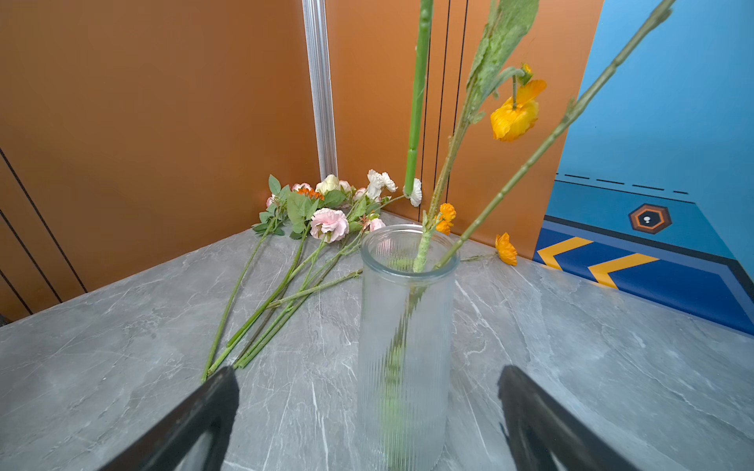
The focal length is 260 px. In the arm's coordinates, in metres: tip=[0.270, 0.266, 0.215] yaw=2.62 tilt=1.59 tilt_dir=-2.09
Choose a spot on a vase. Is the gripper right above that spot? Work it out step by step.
Vase: pixel (407, 301)
Spot straight below the gripper: below the image
Offset right in the image ≈ 0.025 m
Offset up in the image ≈ 0.066 m
Image right, in the arm's axes = (cos(yaw), sin(yaw)) = (cos(2.62), sin(2.62)) = (-0.867, 0.498)
Image up, in the arm's axes = (-sin(yaw), cos(yaw)) = (-0.498, -0.867)
Move = offset right × image right + offset up × image up = 0.025 × (-0.867, 0.498) + 0.066 × (-0.498, -0.867) = (-0.055, -0.045) m
Goal = tip + move = (0.270, 0.266) + (-0.055, -0.045) = (0.215, 0.221) m
Distance to move = √((-0.055)² + (-0.045)²) = 0.071 m
Lined up (within 0.02 m)? 0.071 ≥ 0.02, so no
